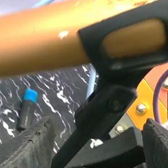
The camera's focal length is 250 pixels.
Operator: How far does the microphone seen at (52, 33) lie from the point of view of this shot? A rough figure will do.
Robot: approximately 114 mm
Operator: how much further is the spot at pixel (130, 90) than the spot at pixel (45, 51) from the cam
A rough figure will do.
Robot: approximately 21 mm
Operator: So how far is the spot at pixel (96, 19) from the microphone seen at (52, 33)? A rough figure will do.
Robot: approximately 21 mm
